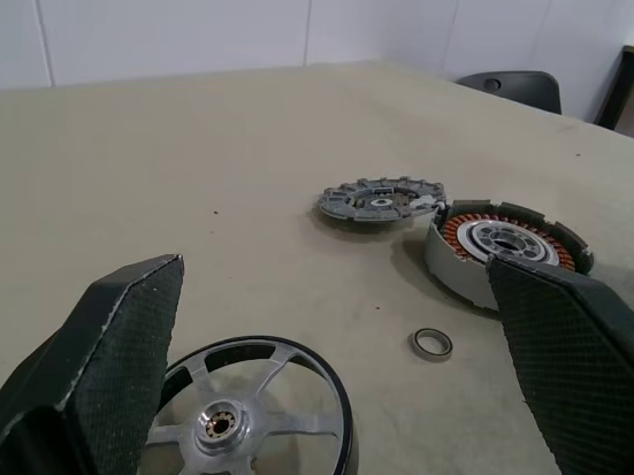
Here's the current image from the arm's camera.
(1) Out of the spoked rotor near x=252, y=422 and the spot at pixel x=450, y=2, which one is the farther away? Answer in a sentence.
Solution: The farther one is the spot at pixel x=450, y=2.
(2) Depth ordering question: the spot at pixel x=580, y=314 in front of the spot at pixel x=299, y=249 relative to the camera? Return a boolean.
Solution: True
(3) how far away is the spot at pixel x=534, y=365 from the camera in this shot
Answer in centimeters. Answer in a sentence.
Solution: That's 8.6 cm.
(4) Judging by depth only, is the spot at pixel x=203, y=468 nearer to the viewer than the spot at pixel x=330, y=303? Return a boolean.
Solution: True
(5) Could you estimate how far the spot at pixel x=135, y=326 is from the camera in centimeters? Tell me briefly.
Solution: Maybe 7.5 cm.
